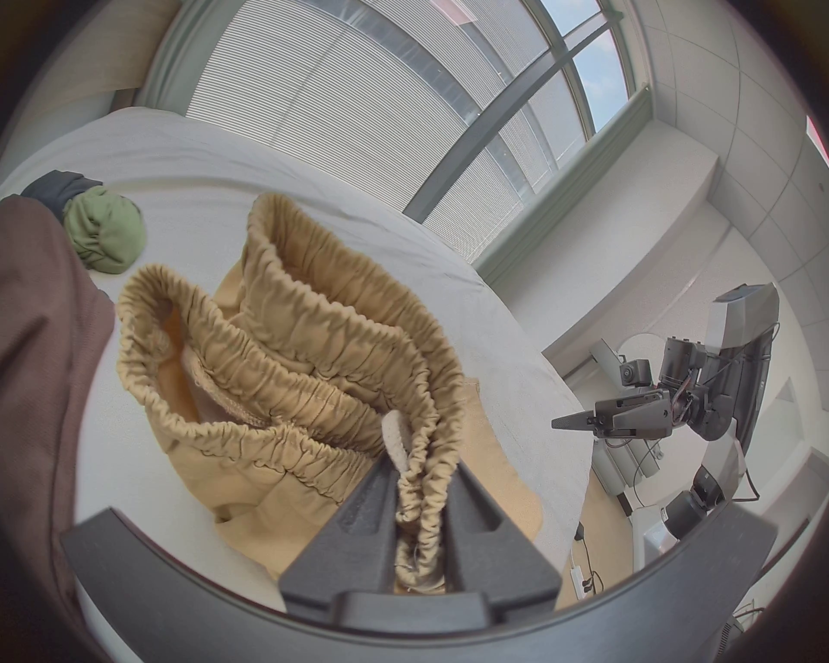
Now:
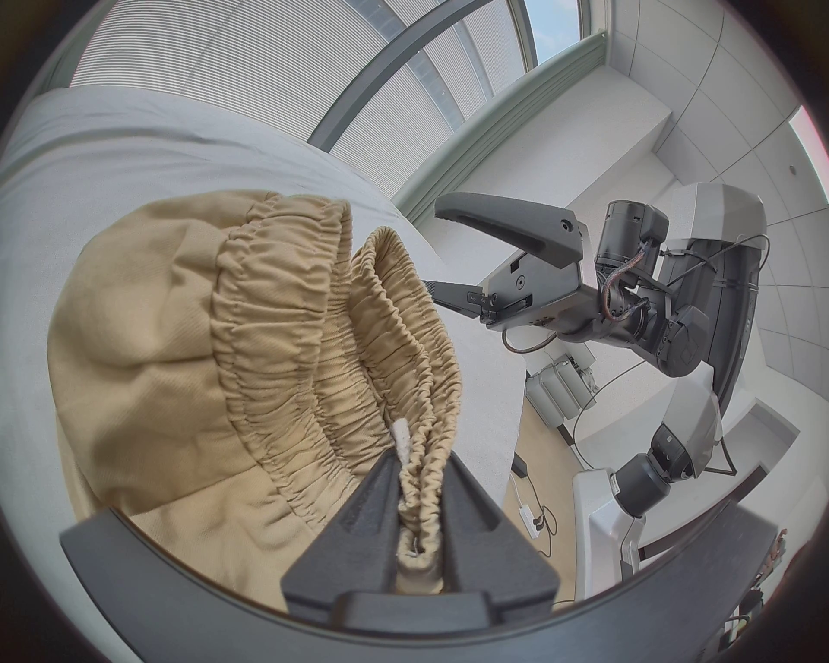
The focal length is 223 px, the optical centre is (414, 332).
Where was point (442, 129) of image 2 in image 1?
[516, 203]
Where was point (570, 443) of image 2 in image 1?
[628, 513]
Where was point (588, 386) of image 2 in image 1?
[654, 453]
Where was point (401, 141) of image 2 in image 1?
[482, 214]
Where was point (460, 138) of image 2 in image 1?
[533, 210]
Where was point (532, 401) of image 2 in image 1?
[594, 467]
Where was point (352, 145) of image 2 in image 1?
[442, 218]
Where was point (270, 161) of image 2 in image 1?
[397, 240]
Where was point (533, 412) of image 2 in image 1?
[595, 478]
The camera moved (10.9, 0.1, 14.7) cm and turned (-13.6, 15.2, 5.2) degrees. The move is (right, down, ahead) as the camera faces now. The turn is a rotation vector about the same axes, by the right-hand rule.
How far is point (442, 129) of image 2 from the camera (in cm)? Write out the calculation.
Same point in image 1: (516, 203)
Lens distortion: too large to triangulate
Estimated depth ≈ 121.1 cm
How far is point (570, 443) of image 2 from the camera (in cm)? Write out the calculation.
Same point in image 1: (628, 513)
Lens distortion: too large to triangulate
Estimated depth ≈ 198.6 cm
